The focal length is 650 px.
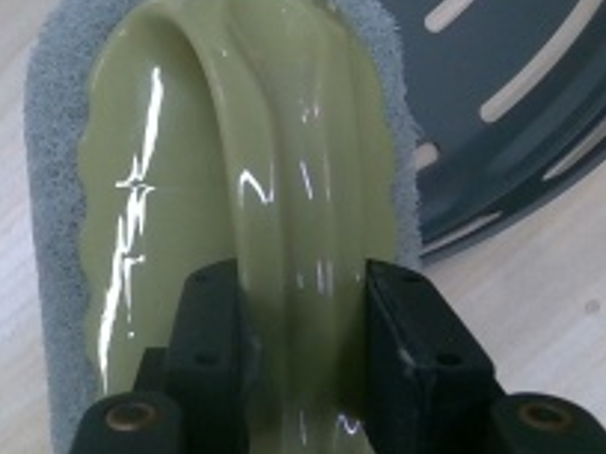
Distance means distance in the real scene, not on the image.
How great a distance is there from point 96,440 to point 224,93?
0.053 meters

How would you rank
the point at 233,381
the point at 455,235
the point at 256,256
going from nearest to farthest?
the point at 233,381 < the point at 256,256 < the point at 455,235

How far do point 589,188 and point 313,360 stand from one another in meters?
0.208

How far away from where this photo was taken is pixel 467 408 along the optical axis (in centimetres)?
7.7

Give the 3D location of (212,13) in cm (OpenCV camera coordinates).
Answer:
(-1.4, -3.2, 9.8)

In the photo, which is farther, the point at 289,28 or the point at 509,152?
the point at 509,152

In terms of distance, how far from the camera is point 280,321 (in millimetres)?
96

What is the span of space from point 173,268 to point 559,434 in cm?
6.2

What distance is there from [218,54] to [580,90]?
210 millimetres

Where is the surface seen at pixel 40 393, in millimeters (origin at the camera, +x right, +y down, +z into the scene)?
(-98, 62, 228)

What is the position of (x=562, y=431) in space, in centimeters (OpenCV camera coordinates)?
(2.8, 2.2, 7.0)

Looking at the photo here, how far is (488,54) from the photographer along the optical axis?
0.260 meters

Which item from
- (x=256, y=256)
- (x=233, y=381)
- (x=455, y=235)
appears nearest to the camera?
(x=233, y=381)

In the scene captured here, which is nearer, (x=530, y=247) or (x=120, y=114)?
(x=120, y=114)

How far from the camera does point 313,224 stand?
3.87 inches

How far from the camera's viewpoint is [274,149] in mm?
96

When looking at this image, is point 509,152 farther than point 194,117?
Yes

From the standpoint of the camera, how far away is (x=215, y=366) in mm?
73

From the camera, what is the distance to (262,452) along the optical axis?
0.096 meters

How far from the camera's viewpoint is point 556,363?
10.53 inches

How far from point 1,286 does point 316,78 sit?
17.4cm

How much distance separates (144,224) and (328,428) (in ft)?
0.145

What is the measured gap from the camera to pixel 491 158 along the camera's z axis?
0.259m
